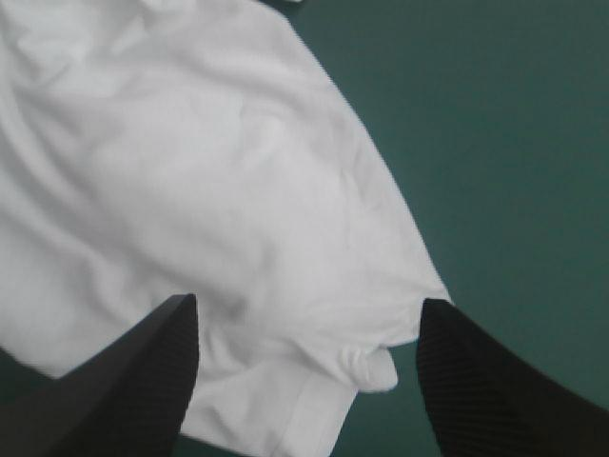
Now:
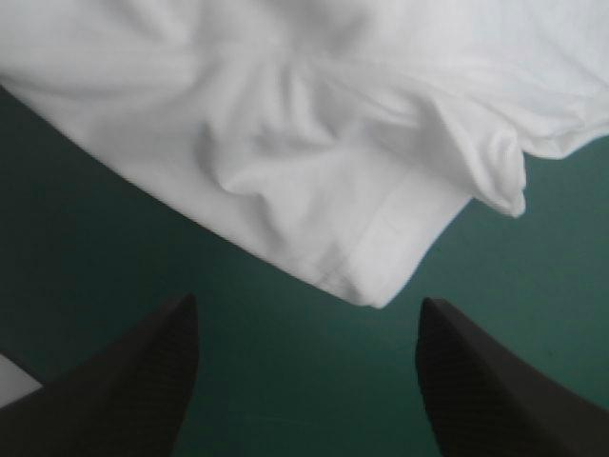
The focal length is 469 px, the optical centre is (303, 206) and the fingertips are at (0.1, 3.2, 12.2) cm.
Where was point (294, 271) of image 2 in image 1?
[249, 453]
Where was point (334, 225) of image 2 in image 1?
[266, 419]
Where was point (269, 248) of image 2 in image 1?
[228, 441]
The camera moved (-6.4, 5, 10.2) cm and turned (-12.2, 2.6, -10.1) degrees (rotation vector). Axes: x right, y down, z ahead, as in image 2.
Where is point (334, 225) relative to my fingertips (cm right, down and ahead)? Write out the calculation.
Match in image 1: (266, 419)
Lens distortion: small
Without the rotation = (266, 419) rotated by (12.2, -2.6, 10.1) degrees = (222, 298)
Shift in x = 222 - 334 = -112 px
Pixels from centre = 222 - 303 = -81 px
Depth = (focal length * move right - pixels from centre * move ahead) / shift = (469 * (-6.4) - (-81) * 10.2) / (-112) = (-3001.6 - (-826.2)) / (-112) = -2175.4 / (-112) = 19.4 cm
Right of the camera = (x - centre x) * depth / focal length = (334 - 303) * 19.4 / 469 = 1.3 cm
Down from the camera = (y - centre y) * depth / focal length = (225 - 206) * 19.4 / 469 = 0.8 cm
From the fingertips = (right, down, depth) - fingertips = (1.3, 0.8, 19.4) - (0.1, 3.2, 12.2) = (1.2, -2.4, 7.2) cm
Between the fingers? no
